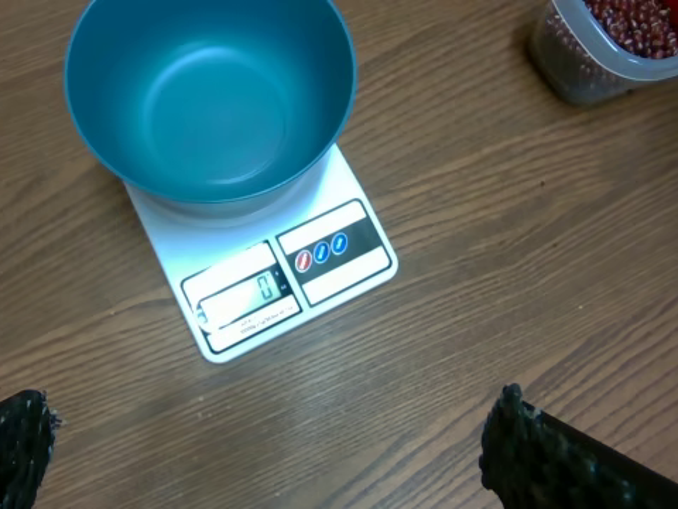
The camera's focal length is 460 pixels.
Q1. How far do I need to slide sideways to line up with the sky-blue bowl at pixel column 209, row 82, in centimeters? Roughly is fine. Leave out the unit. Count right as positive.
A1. -5

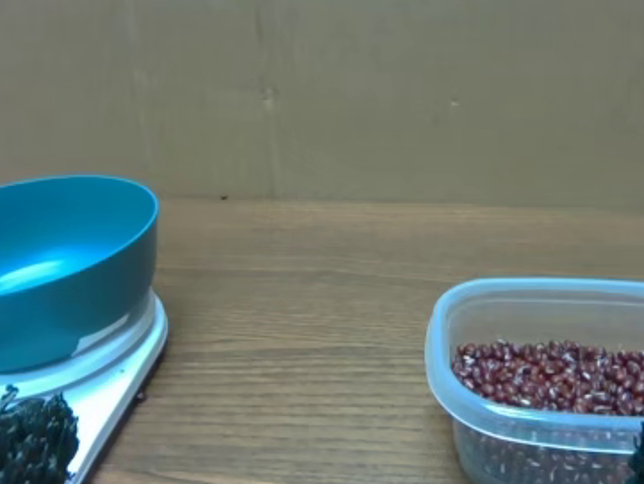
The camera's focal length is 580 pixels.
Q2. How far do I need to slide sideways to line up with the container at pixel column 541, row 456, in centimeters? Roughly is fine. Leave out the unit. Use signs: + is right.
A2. 8

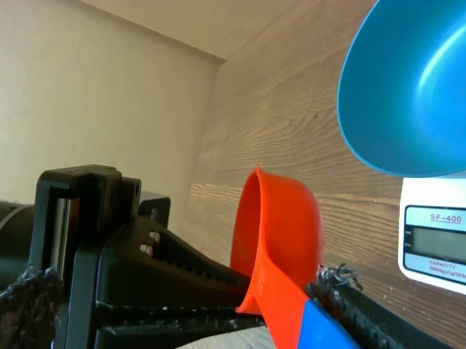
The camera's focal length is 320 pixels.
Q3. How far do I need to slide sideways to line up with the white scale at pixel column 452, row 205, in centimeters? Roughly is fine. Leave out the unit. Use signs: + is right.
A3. 20

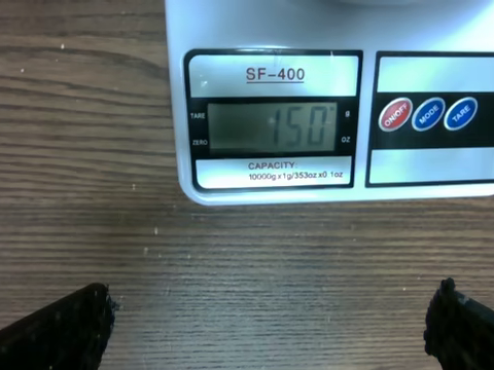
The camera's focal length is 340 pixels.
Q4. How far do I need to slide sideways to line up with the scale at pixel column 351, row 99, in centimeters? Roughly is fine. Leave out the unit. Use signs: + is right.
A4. 3

